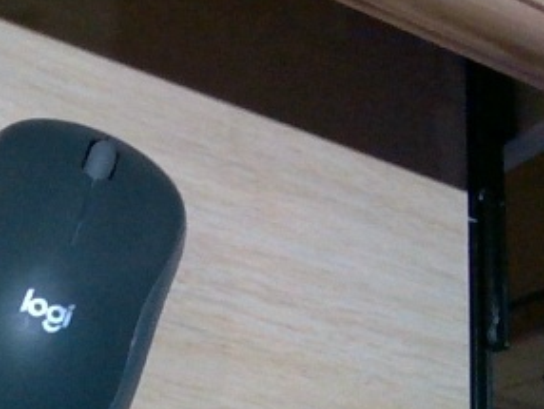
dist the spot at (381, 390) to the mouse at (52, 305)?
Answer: 11.3 centimeters.
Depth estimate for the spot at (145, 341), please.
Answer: 17.3 centimeters.
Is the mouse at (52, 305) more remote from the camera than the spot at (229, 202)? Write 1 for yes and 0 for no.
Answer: 0
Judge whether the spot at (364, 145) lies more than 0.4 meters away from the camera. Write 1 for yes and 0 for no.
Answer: 0
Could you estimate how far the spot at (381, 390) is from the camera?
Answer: 23.1 centimeters.
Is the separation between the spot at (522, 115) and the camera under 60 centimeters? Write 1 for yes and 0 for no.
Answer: 1
